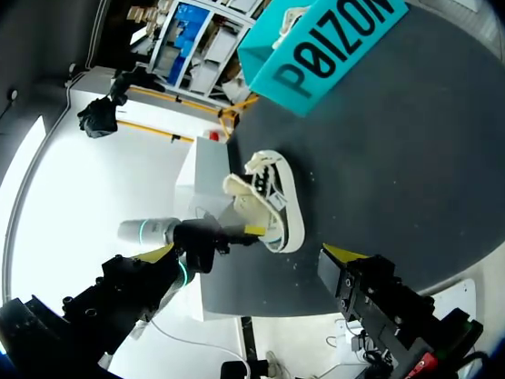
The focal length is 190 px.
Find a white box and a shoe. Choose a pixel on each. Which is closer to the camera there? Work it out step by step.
White box: pixel (223, 43), depth ≈ 173.6 cm
Shoe: pixel (263, 193), depth ≈ 37.3 cm
Compare the depths: 37.3 < 173.6
Answer: shoe
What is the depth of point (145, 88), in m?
1.85
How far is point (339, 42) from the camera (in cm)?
26.2
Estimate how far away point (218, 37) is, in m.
1.66
